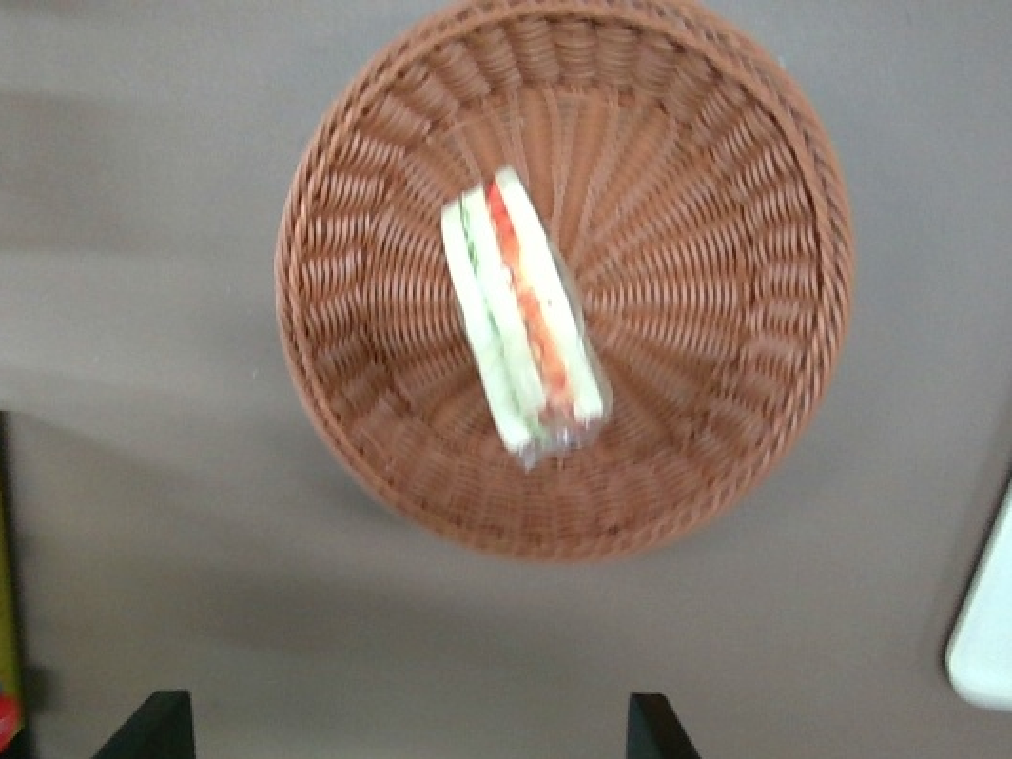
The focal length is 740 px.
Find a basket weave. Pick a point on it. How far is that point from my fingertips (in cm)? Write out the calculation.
Where the fingertips would meet: pixel (416, 702), depth ≈ 16.3 cm
Basket weave: pixel (676, 162), depth ≈ 38.9 cm
Ahead = object depth - fingertip depth = 38.9 - 16.3 = 22.6 cm
Right of the fingertips ≈ 12.1 cm
Down from the fingertips ≈ -21.4 cm
Straight-line distance = √(ahead² + right² + down²) = √(22.6² + 12.1² + (-21.4)²) = 33.4 cm
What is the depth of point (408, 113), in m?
0.38
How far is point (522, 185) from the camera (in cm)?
40.2
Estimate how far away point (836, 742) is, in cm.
51.9
